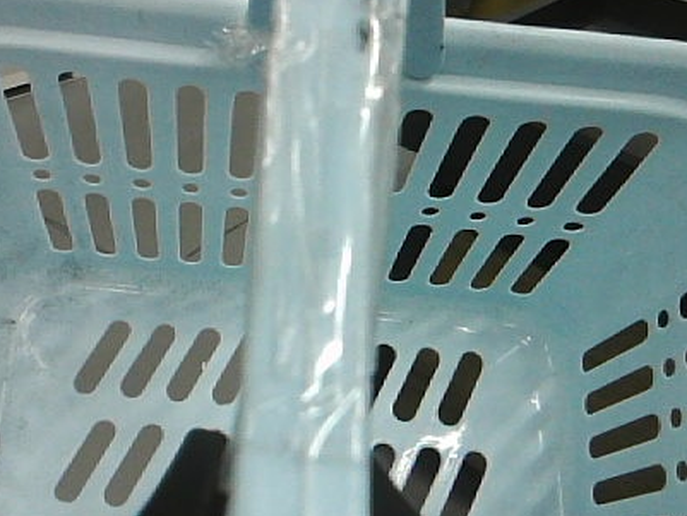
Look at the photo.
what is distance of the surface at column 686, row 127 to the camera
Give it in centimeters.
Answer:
Around 24.8 cm.
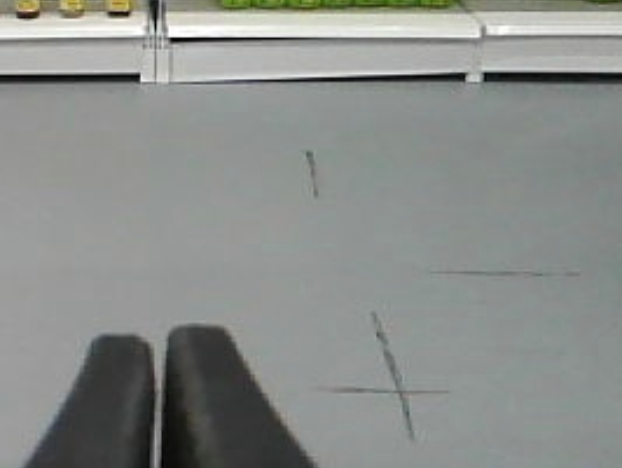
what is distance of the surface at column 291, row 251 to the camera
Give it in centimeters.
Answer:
Around 226.2 cm.
